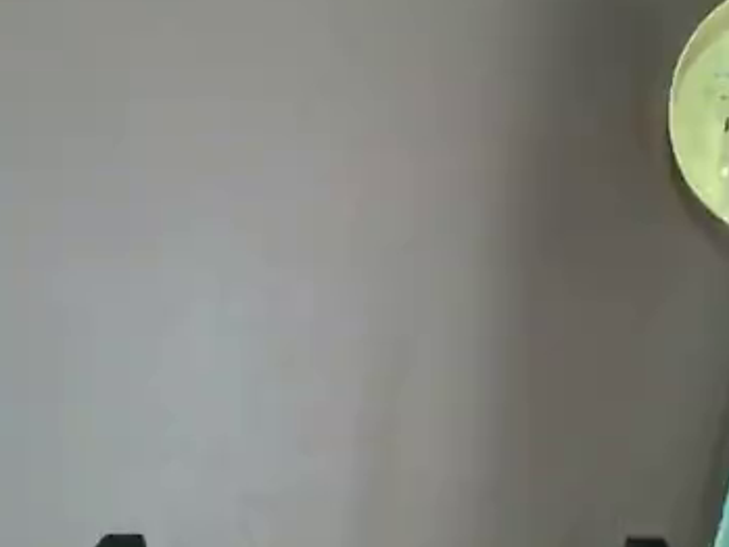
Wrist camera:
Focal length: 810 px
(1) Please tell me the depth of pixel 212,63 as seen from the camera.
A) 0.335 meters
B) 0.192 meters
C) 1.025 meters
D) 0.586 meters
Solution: D
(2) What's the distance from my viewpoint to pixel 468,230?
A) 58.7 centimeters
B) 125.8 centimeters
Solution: A
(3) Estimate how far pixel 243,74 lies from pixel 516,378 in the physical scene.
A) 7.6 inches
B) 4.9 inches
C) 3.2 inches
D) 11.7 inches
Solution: D
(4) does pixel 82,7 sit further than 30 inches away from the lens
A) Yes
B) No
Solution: B
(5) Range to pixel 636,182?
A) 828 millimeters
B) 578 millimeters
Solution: B
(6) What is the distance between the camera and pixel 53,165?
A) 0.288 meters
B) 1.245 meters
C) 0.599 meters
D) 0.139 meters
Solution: C
